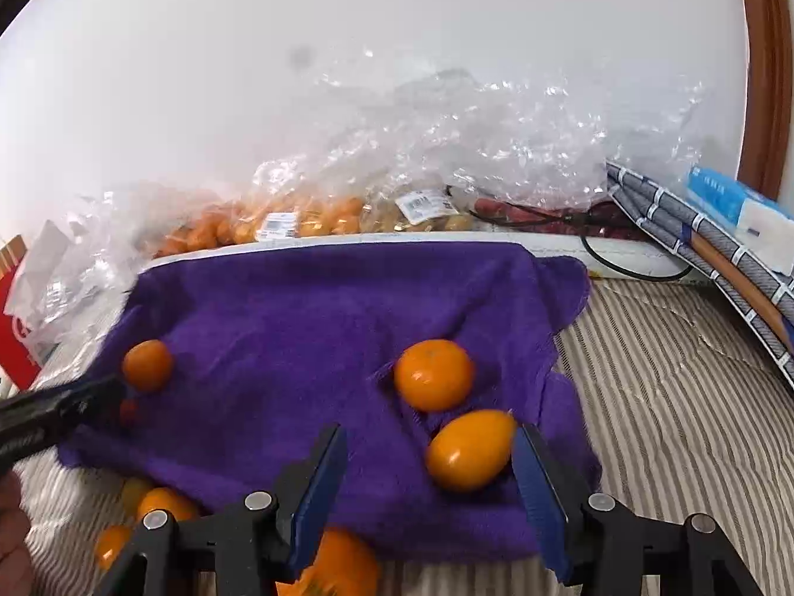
**Question:** the round orange at (435, 375) how wide
Give it in m.
**Answer:** 0.043 meters

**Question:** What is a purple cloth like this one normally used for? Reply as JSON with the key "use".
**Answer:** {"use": "wiping or drying things"}

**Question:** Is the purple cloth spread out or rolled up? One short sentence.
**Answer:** The purple cloth is spread out, with some creases.

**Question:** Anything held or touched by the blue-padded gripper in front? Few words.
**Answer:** touching the oval orange fruit

**Question:** Quick one: is the oval orange fruit at (470, 450) under 0.01 meters wide? (Y/N)
**Answer:** N

**Question:** Depth-wise, the oval orange fruit at (470, 450) or the round orange at (435, 375): which comes first?
**Answer:** The oval orange fruit

**Question:** In the real world, how long is the oval orange fruit at (470, 450), in m?
**Answer:** 0.044 meters

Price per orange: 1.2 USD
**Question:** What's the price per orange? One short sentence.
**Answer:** Each orange costs 1.2 USD.

